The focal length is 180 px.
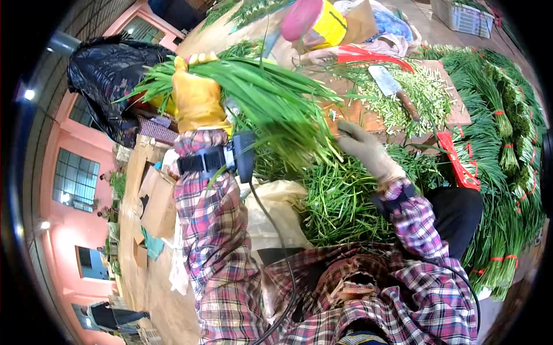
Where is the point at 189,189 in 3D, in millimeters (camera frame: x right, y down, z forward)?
(-113, 18, 188)

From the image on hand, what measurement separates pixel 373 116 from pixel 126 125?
105.9cm

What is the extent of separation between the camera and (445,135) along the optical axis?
0.40 meters

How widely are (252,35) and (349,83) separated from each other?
79.05 inches

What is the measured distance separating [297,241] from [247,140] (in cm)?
34.6

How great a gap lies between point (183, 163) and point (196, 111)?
0.07 metres

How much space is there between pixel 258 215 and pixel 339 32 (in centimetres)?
88.4

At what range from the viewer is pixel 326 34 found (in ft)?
2.00

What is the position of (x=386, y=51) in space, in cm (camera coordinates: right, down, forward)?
(42.3, -51.2, 51.5)

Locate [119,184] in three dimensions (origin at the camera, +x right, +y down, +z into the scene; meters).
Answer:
(-4.573, 0.291, 3.283)

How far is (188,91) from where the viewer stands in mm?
182

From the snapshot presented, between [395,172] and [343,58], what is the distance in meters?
0.63

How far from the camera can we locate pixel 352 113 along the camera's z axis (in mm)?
564

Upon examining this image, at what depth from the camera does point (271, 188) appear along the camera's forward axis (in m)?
0.60

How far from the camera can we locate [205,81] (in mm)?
192

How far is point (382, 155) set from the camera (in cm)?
27.7

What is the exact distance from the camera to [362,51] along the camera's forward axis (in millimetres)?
580

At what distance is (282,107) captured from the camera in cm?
25.5
